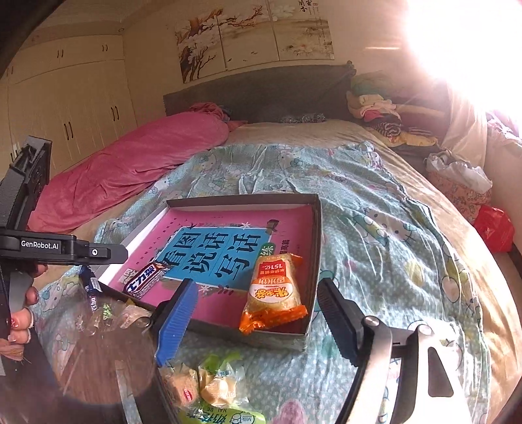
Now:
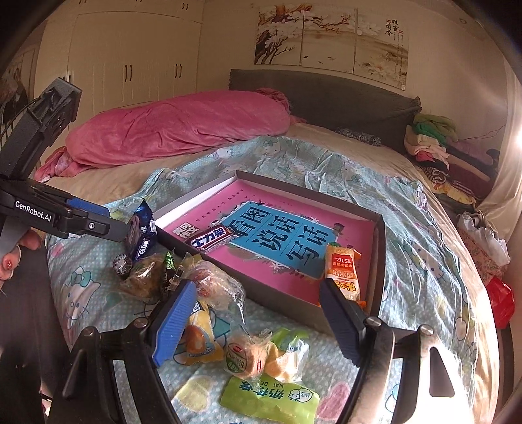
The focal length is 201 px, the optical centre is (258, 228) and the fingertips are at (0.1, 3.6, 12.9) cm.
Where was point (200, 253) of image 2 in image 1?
[130, 298]
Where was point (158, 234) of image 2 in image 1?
[102, 289]
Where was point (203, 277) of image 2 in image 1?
[122, 323]
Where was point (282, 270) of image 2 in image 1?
[211, 291]
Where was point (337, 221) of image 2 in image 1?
[271, 218]
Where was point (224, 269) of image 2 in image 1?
[148, 308]
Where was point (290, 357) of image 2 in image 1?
[221, 382]
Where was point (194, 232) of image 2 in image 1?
[133, 276]
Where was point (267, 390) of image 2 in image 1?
[212, 416]
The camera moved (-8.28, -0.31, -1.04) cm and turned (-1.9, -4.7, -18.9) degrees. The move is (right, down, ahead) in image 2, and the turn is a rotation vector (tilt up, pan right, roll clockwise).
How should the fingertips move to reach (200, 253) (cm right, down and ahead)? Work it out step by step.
Same point in image 1: (130, 298)
Lens distortion: too large to triangulate
Depth by eye ≈ 20.4 cm
Right of the camera ≈ -6.2 cm
Down from the camera ≈ 2.7 cm
Offset = (right, down, depth) − fingertips = (-6.2, 2.7, 20.4) − (0.1, 3.6, 12.9) = (-6.3, -0.9, 7.5) cm
Between the fingers? no
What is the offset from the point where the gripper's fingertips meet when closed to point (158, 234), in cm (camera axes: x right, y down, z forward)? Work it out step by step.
Same point in image 1: (102, 289)
Lens distortion: too large to triangulate
Depth by eye ≈ 23.7 cm
Right of the camera ≈ -13.1 cm
Down from the camera ≈ 0.8 cm
Offset = (right, down, depth) − fingertips = (-13.1, 0.8, 23.7) − (0.1, 3.6, 12.9) = (-13.2, -2.8, 10.8) cm
Between the fingers? no
